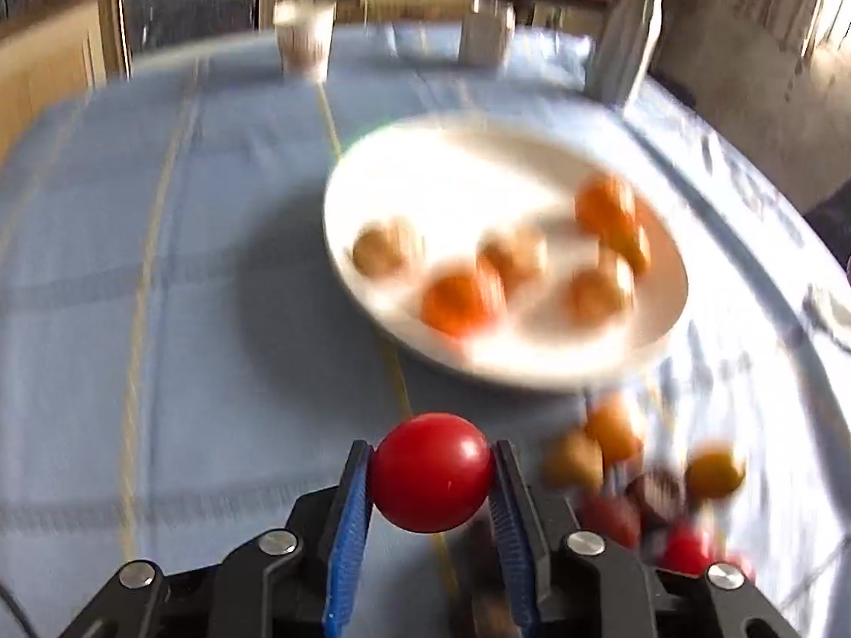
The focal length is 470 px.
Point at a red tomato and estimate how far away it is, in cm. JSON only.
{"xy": [429, 472], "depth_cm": 10.5}
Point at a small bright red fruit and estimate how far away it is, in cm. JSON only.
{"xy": [611, 517], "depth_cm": 19.3}
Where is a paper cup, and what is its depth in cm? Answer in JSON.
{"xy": [303, 21], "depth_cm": 41.1}
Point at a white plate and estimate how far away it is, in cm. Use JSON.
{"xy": [459, 176], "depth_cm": 36.2}
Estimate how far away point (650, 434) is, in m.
0.257
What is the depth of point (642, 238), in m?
0.293
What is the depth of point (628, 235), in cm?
29.2
